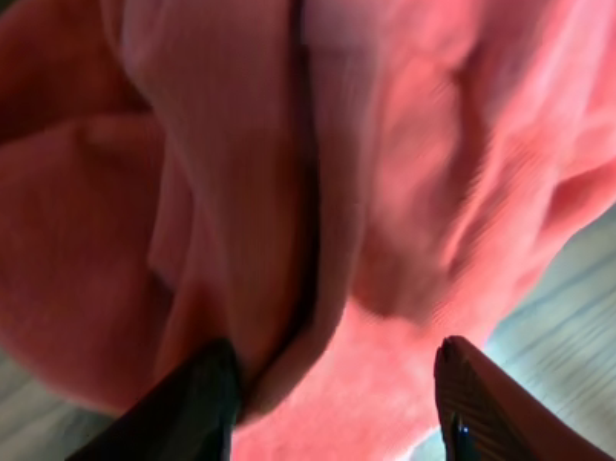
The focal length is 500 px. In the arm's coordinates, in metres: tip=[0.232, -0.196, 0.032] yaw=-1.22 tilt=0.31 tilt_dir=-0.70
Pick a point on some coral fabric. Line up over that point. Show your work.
Coral fabric: pixel (275, 141)
Where the gripper would land: (330, 355)
Error right in the picture ≈ -0.010 m
Error up in the picture ≈ 0.042 m
Picture right, in the arm's axes = (cos(yaw), sin(yaw)) = (cos(-1.22), sin(-1.22)) = (0.344, -0.939)
Picture up, in the arm's axes = (-sin(yaw), cos(yaw)) = (0.939, 0.344)
Move = error right × picture right + error up × picture up = -0.010 × (0.344, -0.939) + 0.042 × (0.939, 0.344) = (0.036, 0.024) m
Target = tip + move = (0.232, -0.196) + (0.036, 0.024) = (0.268, -0.172) m
Length of the move = √(0.036² + 0.024²) = 0.043 m
Lined up before the move (within 0.02 m)? 0.043 ≥ 0.02, so no
